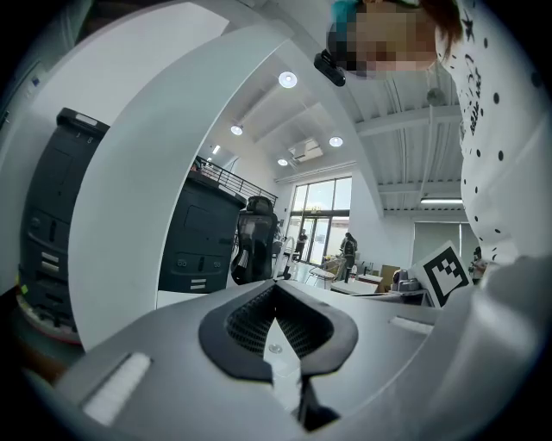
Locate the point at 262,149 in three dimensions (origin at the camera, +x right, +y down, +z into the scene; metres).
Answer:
(-0.727, -3.644, 6.669)

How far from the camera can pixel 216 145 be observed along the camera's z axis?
5.330 metres

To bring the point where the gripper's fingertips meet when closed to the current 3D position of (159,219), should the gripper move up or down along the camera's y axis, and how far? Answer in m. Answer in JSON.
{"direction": "up", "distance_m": 0.046}

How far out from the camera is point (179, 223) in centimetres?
56.4

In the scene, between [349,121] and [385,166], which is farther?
[385,166]

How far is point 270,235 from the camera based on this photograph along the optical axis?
106.8 centimetres

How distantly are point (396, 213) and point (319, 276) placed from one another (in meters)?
3.940

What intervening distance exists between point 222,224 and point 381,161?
277.7cm

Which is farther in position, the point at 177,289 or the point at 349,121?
the point at 349,121

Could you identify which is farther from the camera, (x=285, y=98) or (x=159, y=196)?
(x=285, y=98)

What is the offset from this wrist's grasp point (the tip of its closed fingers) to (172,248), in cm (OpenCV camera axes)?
(-51.9, 10.9, 42.1)

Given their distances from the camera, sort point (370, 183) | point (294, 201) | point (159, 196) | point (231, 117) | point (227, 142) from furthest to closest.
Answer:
1. point (294, 201)
2. point (227, 142)
3. point (231, 117)
4. point (370, 183)
5. point (159, 196)

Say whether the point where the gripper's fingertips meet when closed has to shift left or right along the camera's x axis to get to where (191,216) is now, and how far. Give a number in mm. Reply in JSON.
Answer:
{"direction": "left", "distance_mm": 447}

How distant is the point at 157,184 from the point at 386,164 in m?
3.043

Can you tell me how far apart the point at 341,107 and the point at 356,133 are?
47.2 centimetres

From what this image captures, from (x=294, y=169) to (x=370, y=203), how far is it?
164.02 inches

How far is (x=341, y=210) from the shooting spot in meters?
5.224

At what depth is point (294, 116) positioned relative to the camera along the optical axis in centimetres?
421.1

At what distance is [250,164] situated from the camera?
6428 mm

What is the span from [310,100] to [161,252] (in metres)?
5.403

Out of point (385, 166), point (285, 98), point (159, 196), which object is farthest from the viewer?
point (285, 98)

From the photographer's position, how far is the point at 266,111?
437.9cm

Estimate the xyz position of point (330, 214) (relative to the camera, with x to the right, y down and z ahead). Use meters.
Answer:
(2.436, -0.032, 5.519)

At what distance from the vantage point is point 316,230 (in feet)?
19.117

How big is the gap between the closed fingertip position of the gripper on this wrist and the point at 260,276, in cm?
103.8

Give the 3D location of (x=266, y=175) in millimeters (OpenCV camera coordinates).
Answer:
(-555, -2292, 7163)

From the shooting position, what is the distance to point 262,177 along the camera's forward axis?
7.025 meters
